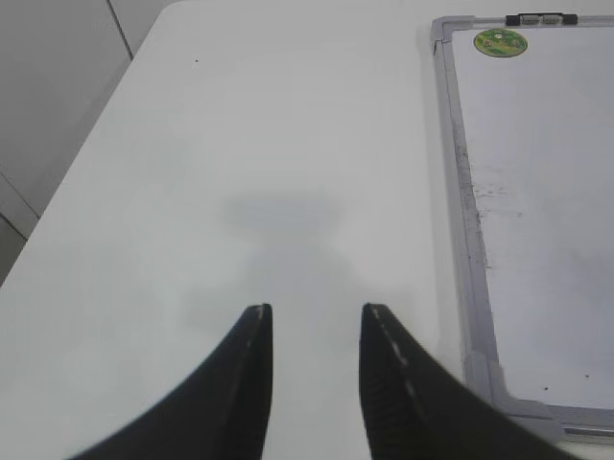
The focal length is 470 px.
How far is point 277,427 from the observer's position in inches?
11.34

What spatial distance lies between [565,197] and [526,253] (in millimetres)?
67

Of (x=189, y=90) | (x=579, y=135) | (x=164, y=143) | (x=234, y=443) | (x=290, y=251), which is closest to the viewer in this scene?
(x=234, y=443)

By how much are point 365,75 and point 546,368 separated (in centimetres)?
33.9

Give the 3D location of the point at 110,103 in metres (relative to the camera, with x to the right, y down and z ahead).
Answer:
(-0.212, -0.119, 0.513)

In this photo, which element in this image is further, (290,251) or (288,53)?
(288,53)

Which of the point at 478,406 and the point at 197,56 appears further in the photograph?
the point at 197,56

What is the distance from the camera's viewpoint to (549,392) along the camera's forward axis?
0.287 m

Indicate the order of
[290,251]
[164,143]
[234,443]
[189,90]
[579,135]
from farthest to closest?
1. [189,90]
2. [164,143]
3. [579,135]
4. [290,251]
5. [234,443]

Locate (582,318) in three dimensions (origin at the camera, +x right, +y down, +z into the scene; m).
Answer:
(0.182, 0.069, 0.315)

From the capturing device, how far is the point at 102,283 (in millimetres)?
365

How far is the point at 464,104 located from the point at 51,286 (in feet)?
1.294

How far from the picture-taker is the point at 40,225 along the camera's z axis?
408mm

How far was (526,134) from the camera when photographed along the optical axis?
425mm

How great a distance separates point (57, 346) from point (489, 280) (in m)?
0.308

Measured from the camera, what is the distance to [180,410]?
7.2 cm

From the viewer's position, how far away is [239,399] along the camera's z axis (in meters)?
0.076

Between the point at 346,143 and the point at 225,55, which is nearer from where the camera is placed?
the point at 346,143

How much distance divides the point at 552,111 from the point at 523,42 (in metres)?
0.114

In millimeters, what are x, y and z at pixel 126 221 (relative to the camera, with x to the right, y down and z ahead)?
(-154, 7, 403)

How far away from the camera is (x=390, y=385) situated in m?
0.086

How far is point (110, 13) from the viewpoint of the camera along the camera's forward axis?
62.6 cm

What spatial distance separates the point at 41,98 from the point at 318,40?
1.035 feet
